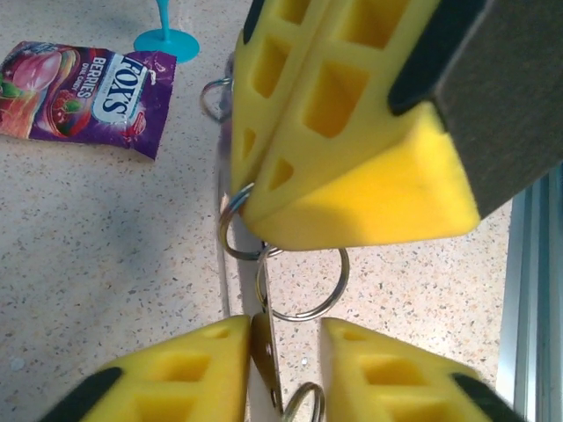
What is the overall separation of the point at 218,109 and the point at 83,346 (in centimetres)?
24.5

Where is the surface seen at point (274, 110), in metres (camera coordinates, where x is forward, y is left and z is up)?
(0.061, 0.001, 0.018)

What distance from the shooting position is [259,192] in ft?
0.200

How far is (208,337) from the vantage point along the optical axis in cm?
7.7

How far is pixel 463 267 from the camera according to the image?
11.42 inches

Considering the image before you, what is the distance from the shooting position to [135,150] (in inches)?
11.44

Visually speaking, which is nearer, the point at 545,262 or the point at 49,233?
the point at 49,233

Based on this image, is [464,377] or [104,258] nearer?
[464,377]

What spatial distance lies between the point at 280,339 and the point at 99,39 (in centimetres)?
39.5

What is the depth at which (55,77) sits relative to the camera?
0.302 metres

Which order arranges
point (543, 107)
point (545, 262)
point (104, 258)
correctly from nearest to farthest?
point (543, 107) → point (104, 258) → point (545, 262)

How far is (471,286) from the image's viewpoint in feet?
0.920

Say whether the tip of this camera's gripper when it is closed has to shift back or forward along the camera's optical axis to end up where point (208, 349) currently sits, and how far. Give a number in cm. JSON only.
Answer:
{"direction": "back", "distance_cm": 2.1}

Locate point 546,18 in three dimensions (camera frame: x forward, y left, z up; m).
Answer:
(0.038, -0.030, 0.022)

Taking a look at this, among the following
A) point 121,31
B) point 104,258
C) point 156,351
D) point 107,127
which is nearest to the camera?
point 156,351

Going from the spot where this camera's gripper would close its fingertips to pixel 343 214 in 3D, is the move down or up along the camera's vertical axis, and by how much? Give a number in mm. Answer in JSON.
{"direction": "up", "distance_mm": 34}

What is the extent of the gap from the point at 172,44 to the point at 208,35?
5.5cm

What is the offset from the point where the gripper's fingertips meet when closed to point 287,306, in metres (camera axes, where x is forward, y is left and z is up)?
(0.155, -0.003, -0.035)

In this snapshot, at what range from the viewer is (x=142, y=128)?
30.3 cm

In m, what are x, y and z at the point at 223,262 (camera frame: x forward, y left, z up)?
(0.260, 0.044, -0.039)

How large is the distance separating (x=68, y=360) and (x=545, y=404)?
1.052ft

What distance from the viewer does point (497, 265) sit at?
29.6cm

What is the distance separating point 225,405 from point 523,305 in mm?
307

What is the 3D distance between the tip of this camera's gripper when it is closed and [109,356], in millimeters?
171

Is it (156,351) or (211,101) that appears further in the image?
(211,101)

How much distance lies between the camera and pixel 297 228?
0.061m

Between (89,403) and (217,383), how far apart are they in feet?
0.067
